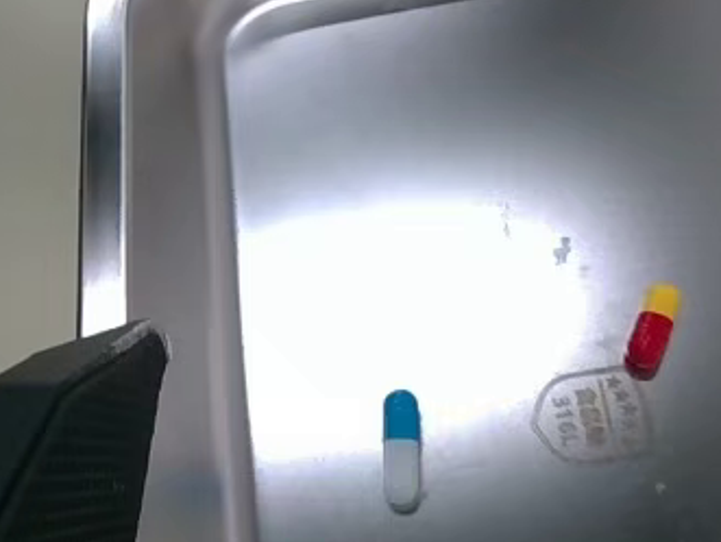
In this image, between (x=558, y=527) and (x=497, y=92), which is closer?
(x=558, y=527)

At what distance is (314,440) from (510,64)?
0.108 meters

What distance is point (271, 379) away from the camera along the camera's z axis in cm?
18.7

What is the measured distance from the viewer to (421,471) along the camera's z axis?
17.5 cm

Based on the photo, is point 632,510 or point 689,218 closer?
point 632,510

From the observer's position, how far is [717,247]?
190 millimetres

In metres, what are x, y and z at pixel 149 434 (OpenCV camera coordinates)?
(-0.023, 0.018, 0.094)

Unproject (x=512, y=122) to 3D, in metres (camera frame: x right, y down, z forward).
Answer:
(0.038, -0.036, 0.210)

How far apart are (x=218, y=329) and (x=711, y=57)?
0.140 metres

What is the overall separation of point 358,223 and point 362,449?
2.14 inches

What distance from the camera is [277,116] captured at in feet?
0.718

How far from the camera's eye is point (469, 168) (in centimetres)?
20.6

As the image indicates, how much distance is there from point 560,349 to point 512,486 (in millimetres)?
32

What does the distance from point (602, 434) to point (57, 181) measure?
0.147m

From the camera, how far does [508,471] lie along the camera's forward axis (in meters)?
0.173

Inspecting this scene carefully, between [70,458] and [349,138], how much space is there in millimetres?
152

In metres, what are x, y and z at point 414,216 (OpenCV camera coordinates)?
(0.013, -0.013, 0.202)

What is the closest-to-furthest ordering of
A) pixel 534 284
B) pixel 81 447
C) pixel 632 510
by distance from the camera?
pixel 81 447 → pixel 632 510 → pixel 534 284

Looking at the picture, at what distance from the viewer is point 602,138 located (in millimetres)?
206

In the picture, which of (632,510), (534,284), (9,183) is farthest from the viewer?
(9,183)

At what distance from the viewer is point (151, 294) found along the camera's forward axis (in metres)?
0.181

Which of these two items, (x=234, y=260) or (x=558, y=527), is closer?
(x=558, y=527)

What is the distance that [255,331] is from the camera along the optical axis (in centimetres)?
19.2
